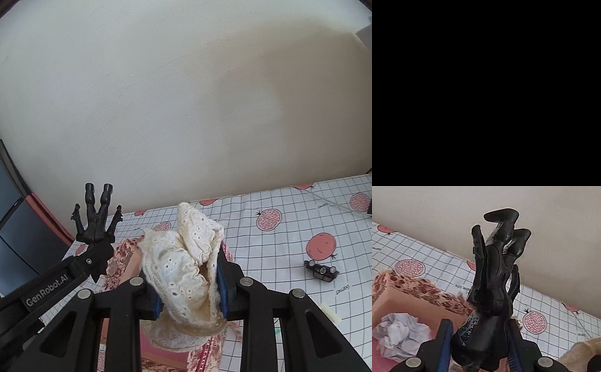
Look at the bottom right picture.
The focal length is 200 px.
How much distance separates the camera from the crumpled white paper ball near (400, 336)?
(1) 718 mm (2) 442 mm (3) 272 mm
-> (3)
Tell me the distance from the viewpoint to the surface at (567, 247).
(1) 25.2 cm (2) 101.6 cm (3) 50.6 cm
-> (3)
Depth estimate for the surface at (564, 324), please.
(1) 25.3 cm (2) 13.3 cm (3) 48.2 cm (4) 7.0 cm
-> (3)
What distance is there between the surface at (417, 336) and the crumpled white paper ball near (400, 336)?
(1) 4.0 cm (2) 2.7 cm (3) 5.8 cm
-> (2)
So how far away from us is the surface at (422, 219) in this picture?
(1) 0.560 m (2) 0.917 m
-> (1)
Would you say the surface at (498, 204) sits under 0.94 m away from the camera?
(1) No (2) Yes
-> (2)
